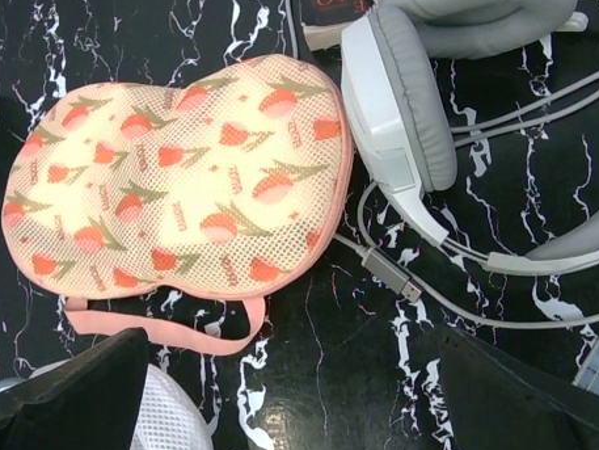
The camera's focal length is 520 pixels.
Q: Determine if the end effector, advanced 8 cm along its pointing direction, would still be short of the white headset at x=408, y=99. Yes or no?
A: Yes.
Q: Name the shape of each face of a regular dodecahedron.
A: A regular pentagon
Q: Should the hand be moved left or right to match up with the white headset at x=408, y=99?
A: Right.
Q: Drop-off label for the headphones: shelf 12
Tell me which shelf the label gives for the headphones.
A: The label gives shelf 12 for the headphones.
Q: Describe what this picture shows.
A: A gripper's dark jaws reach over a black marbled surface holding a patterned mesh item with a pink strap, a pair of headphones and some cables.
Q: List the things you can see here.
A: There are white and grey headphones, a peach mesh item with a pink strap, pale cables with a USB connector, a white mesh object, part of a dark item at the top edge and two dark gripper jaws.
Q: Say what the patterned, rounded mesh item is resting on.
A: It is resting on a black surface with white marble-like veins.
